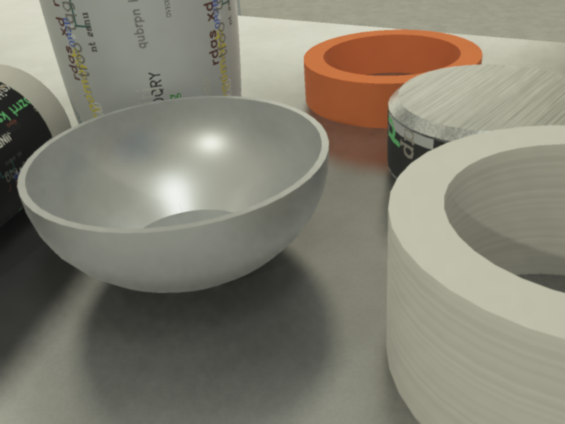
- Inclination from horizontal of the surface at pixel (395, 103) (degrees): 44°
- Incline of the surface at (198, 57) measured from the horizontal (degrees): 87°
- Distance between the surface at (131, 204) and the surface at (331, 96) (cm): 13 centimetres
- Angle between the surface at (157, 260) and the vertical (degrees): 10°
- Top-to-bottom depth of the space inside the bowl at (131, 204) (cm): 4 centimetres
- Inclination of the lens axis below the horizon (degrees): 31°
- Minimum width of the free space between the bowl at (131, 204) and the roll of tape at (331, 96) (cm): 8 centimetres
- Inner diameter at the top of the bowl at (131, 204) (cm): 10 centimetres
